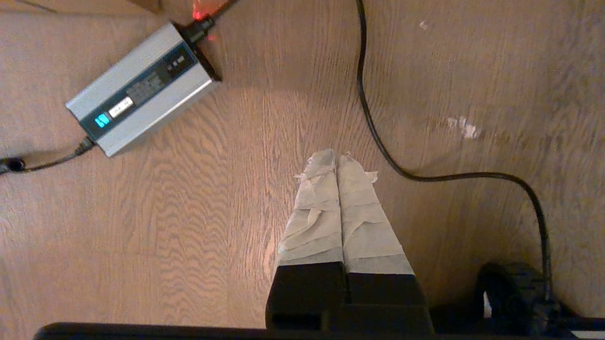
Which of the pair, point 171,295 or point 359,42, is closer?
point 359,42

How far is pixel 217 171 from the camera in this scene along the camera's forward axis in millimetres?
540

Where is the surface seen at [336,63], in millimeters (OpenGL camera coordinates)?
(54, 177, -487)

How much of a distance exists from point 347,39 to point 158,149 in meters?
0.367

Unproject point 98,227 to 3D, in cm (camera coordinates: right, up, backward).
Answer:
(-38.9, -10.3, -57.9)

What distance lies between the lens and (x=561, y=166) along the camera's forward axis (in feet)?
1.722

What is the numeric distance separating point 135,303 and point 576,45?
0.919 meters

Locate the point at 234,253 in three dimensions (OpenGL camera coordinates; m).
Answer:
(-0.131, -0.153, -0.587)

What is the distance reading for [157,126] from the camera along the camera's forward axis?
493 mm

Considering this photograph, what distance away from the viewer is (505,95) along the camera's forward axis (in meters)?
0.497

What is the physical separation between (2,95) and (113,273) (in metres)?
0.371

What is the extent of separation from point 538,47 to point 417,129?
22.1 centimetres

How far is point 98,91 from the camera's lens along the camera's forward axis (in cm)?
45.6

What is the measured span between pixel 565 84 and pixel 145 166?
0.719m

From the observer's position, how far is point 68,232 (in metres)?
0.583

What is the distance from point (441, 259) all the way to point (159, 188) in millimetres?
541

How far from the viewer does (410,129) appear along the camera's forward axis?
0.514m

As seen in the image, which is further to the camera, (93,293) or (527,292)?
(93,293)

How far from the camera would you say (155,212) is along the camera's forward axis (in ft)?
1.859

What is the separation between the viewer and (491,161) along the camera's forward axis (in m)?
0.527
